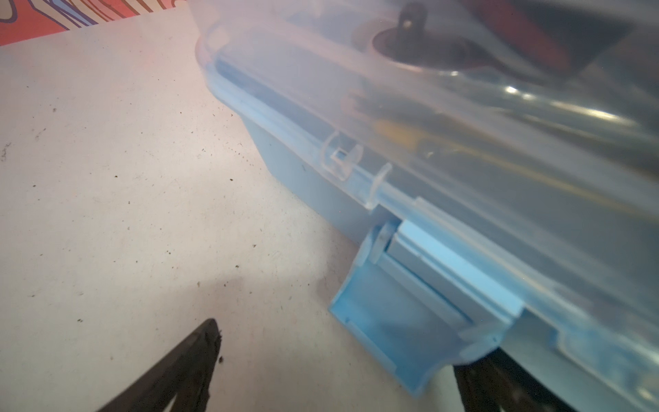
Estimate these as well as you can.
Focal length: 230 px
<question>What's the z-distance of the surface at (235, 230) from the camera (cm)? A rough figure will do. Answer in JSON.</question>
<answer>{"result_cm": 15}</answer>
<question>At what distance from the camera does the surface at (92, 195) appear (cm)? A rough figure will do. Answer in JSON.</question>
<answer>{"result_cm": 17}</answer>
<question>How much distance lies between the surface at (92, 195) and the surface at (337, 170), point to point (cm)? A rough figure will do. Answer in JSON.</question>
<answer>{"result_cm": 20}</answer>
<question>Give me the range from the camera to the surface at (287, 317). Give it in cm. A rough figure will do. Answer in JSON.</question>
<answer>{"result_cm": 12}</answer>
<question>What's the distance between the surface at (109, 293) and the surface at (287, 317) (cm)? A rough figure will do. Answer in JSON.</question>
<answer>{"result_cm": 11}</answer>
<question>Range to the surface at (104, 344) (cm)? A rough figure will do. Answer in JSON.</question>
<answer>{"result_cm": 12}</answer>
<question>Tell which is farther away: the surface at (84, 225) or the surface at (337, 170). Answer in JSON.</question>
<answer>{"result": "surface at (84, 225)"}</answer>
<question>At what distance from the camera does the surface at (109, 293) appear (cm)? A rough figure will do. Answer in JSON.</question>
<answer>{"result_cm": 13}</answer>
